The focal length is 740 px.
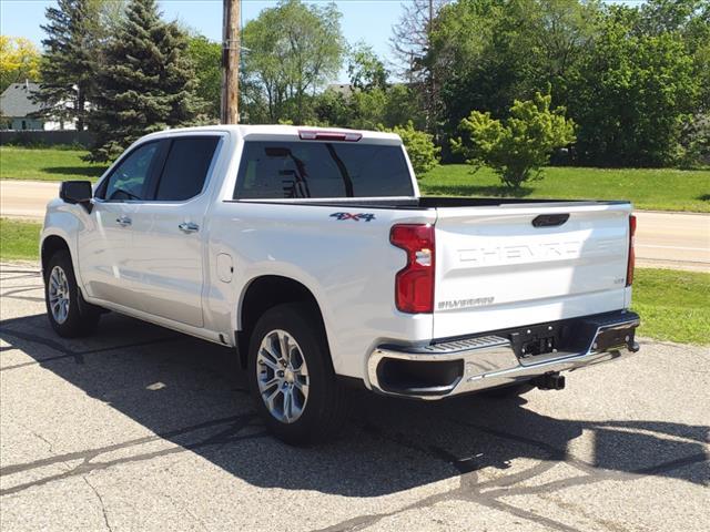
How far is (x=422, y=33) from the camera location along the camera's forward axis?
59.9 metres

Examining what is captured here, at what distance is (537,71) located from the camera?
49938 millimetres

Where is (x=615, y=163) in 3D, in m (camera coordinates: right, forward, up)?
(15.07, 42.94, 5.94)

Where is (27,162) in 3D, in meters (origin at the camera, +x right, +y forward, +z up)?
(-20.69, 46.78, 6.55)

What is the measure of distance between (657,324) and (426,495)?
4907mm

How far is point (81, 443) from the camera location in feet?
14.9

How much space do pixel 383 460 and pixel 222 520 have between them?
1.09m

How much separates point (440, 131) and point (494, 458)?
165 feet

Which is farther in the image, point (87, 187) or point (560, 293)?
point (87, 187)

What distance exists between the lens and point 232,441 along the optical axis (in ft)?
15.1

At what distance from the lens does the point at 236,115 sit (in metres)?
10.8

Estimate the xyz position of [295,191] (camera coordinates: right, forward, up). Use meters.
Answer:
(-0.44, 5.45, 0.55)

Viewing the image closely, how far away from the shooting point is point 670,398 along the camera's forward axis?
5512 mm

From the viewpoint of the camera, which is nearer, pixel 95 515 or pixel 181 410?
pixel 95 515

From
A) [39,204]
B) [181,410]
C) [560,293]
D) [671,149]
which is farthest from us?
[671,149]

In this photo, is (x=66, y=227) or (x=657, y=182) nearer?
(x=66, y=227)

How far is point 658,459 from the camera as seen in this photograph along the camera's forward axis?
4.38 meters

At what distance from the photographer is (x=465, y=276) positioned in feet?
12.7

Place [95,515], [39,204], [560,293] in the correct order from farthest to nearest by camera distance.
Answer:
[39,204] > [560,293] > [95,515]

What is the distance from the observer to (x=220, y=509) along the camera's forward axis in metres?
3.71

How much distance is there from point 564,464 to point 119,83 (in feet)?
118

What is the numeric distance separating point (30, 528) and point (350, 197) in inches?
125

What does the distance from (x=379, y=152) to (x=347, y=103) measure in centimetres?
6314
